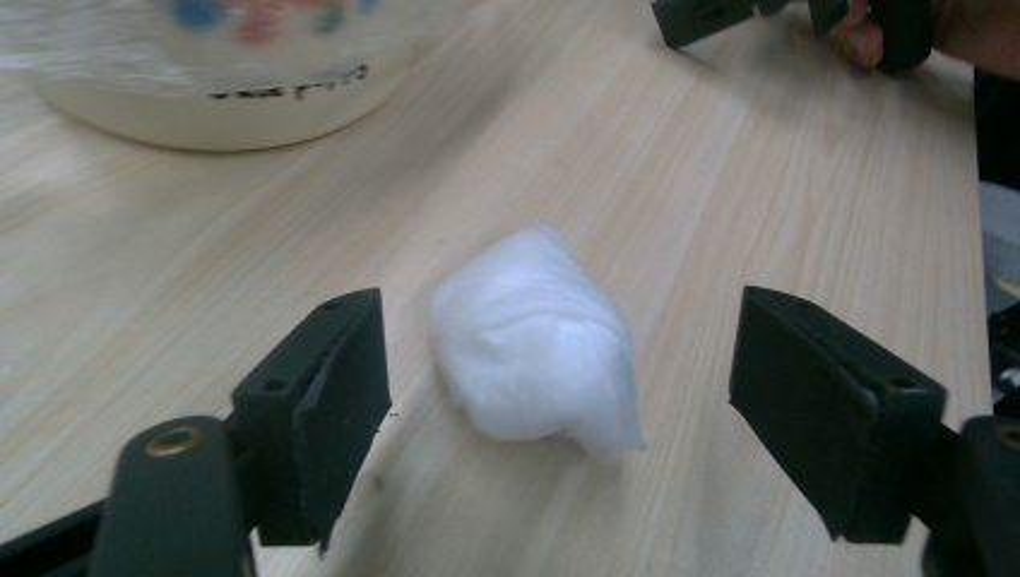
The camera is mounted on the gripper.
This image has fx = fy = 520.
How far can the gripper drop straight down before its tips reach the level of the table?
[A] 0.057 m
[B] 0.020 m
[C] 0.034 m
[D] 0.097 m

[C]

